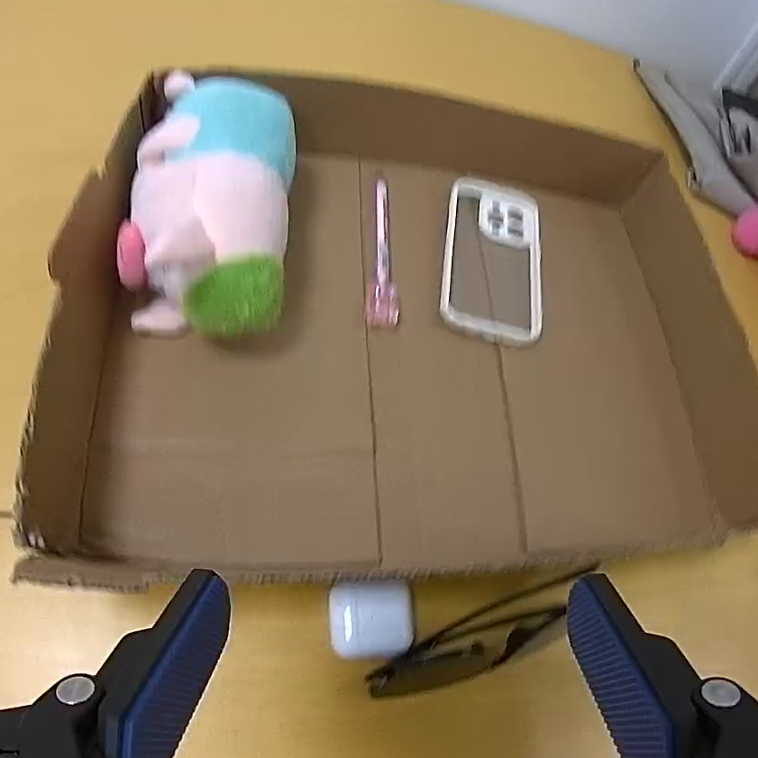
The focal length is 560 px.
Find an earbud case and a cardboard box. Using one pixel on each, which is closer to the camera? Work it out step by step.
Earbud case: at (370, 619), depth ~ 28.1 cm
Cardboard box: at (690, 273), depth ~ 39.5 cm
Depths: 28.1 < 39.5
Closer to the camera: earbud case
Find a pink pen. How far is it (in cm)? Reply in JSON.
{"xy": [383, 253], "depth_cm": 39.0}
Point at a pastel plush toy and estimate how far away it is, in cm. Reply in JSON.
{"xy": [212, 226], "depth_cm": 26.9}
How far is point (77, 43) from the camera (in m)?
0.465
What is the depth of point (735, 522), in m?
0.345
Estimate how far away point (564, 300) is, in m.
0.419
